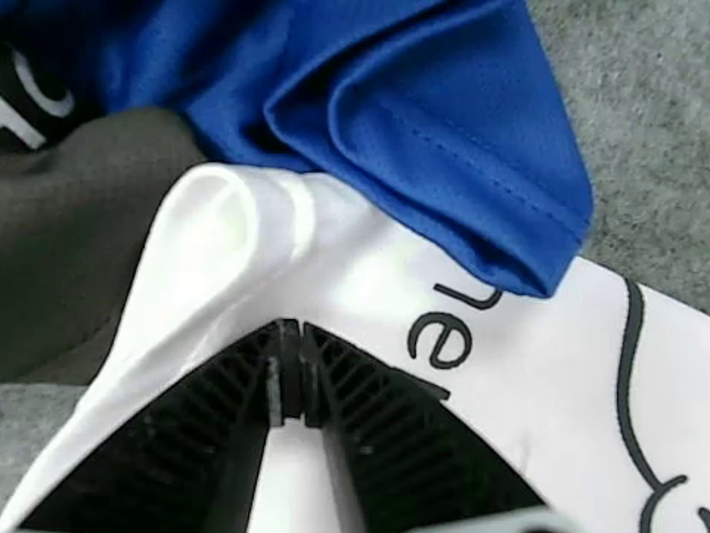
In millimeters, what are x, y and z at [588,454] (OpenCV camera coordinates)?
(45, 36, 136)

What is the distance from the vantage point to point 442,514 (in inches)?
3.22

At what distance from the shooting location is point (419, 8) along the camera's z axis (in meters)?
0.10

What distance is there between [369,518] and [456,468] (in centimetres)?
1.4

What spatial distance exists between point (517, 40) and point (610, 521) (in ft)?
0.32

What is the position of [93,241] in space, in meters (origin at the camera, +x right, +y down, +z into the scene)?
(-0.045, -0.004, 0.113)

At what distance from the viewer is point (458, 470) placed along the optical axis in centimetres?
8.8

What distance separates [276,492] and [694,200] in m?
0.10

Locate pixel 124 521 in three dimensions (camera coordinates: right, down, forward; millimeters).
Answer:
(-26, 29, 78)

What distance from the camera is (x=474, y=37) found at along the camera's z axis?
12.5cm

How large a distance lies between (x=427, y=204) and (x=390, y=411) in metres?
0.04

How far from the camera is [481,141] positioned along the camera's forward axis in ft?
0.42

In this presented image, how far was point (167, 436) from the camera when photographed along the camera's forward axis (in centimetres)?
9.2

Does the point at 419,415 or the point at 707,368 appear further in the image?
the point at 707,368

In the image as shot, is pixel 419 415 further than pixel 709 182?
No

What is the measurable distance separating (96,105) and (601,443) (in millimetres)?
115

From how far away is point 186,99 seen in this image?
0.12 meters

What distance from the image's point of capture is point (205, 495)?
3.27 inches

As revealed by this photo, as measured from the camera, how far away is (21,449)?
133 mm

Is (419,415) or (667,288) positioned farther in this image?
(667,288)

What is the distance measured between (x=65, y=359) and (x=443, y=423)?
73mm
